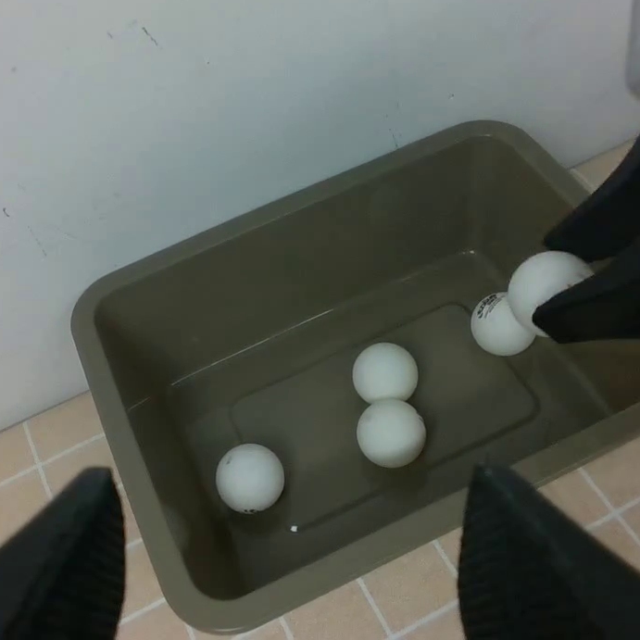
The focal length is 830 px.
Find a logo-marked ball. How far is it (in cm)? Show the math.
Location: (496, 325)
Opposite edges: (480, 301), (517, 354)
Span in pixels = sqrt((517 - 480)^2 + (354 - 301)^2) = 65 px
True span: about 4.0 cm
Distance from the camera = focal length * true span / span in pixels = 830 * 4.0 / 65 = 51.1 cm
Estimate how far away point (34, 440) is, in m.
0.549
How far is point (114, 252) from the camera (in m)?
0.489
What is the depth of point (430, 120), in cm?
52.8
